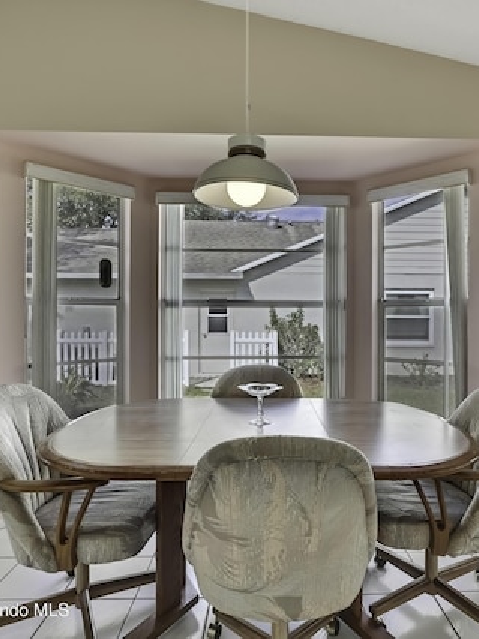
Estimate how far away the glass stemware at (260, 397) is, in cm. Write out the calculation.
Endpoints: (260, 382), (260, 427)
Actual span ≈ 20.9 cm
Span in pixels = 427 - 382 = 45 px
Focal length ≈ 480 px
Distance from the camera = focal length × actual span / span in pixels = 480 × 20.9 / 45 = 222.9 cm
